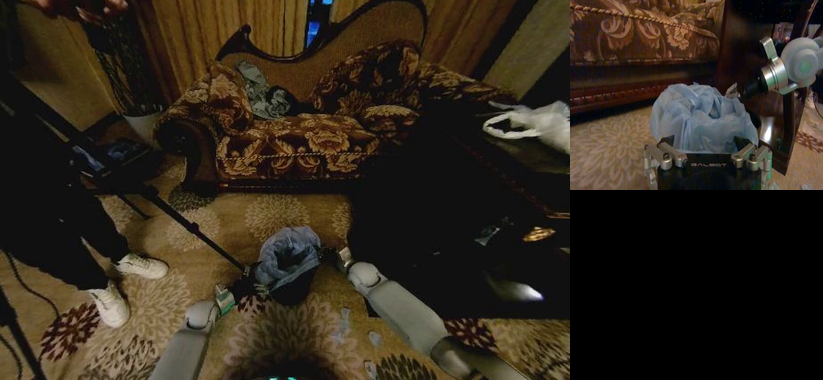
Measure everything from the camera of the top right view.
Guess how far the spot at (x=647, y=19) is from the lens. Answer in cm. A rough figure will do. Tell me briefly.
Answer: The spot at (x=647, y=19) sits 69 cm from the camera.
the spot at (x=810, y=175) or the spot at (x=593, y=23) nearer to camera
Use a full sentence.
Answer: Of the spot at (x=810, y=175) and the spot at (x=593, y=23), nearest the camera position is the spot at (x=593, y=23).
Compute the depth of the spot at (x=640, y=144) in camera coordinates. Answer in cm. A rough figure will do. Use a full sentence.
Answer: The range from the camera to the spot at (x=640, y=144) is 61 cm.
